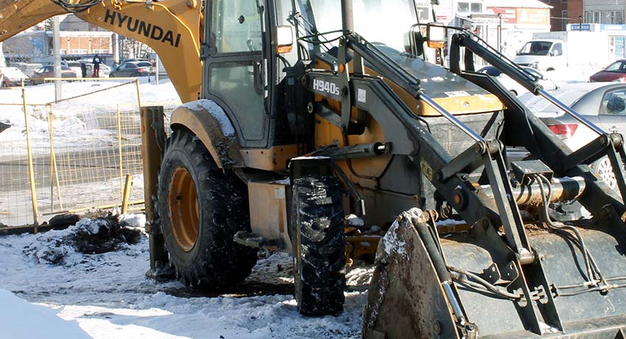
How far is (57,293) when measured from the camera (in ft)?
28.9

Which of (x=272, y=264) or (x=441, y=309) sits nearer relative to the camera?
(x=441, y=309)

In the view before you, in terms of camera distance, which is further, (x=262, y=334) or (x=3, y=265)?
(x=3, y=265)

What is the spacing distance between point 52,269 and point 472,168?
5508mm

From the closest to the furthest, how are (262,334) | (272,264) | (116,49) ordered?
(262,334), (272,264), (116,49)

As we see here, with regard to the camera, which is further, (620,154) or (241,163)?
(241,163)

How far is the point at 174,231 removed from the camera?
8.89 m

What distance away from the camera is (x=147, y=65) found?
2213 inches

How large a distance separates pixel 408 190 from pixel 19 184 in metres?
10.6

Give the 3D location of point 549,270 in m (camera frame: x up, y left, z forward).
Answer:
(-0.66, -1.53, 6.00)

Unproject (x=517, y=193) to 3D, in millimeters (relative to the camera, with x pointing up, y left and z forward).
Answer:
(-160, -1389, 6283)

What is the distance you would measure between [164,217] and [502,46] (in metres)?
38.9

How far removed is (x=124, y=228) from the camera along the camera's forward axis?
1119 cm

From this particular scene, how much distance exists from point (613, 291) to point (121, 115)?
39.7 feet

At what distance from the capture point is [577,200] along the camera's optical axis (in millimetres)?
6729

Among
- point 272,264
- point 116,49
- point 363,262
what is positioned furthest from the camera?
point 116,49

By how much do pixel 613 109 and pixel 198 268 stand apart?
7395 millimetres

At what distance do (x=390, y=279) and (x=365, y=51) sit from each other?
183 cm

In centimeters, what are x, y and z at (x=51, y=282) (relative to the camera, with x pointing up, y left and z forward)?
(-113, 261, 939)

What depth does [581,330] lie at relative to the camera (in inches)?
226

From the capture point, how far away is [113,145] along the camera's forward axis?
19.5 m

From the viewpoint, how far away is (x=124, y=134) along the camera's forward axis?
16372 millimetres

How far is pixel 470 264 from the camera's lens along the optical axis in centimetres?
590
